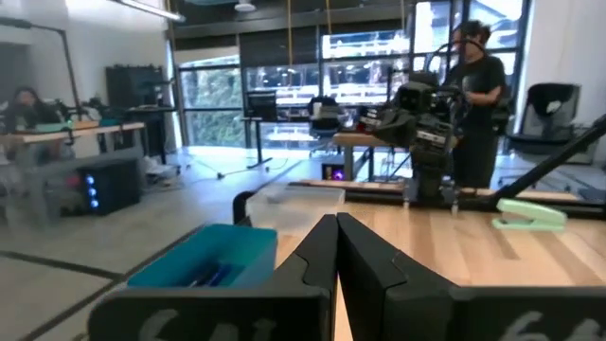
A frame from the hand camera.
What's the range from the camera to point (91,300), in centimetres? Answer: Maybe 165 cm.
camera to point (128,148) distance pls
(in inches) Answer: The camera is 132 in from point (128,148).
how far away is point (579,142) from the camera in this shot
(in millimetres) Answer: Around 612 mm.
